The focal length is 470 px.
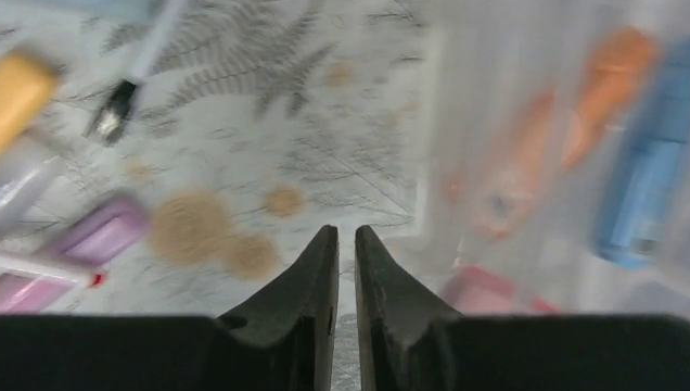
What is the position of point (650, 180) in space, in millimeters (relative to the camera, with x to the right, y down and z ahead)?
(109, -5, 166)

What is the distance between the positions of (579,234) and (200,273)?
201mm

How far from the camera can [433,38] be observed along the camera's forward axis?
0.283 metres

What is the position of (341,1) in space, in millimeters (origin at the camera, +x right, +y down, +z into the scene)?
(-2, -108, 256)

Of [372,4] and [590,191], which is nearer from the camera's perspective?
[590,191]

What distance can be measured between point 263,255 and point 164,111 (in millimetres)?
102

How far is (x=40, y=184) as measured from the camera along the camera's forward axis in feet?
0.724

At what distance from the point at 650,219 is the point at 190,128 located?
0.213 metres

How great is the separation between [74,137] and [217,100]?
0.233 feet

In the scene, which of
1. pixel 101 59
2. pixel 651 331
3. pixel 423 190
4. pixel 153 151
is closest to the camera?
pixel 651 331

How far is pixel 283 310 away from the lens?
82mm

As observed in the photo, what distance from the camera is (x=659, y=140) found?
162 millimetres

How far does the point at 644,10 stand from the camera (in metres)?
0.163

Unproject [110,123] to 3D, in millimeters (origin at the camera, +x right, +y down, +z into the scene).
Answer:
(-114, -35, 227)

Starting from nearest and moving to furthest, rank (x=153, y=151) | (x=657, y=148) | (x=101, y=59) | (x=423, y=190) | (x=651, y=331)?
1. (x=651, y=331)
2. (x=657, y=148)
3. (x=101, y=59)
4. (x=153, y=151)
5. (x=423, y=190)

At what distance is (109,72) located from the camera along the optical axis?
22.4cm

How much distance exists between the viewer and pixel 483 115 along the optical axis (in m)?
0.238

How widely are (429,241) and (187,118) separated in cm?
18.2

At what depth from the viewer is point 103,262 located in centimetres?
23.6

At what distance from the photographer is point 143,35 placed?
0.221 m

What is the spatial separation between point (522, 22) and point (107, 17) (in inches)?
7.63

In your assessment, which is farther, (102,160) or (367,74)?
(367,74)

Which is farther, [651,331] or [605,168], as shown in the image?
[605,168]
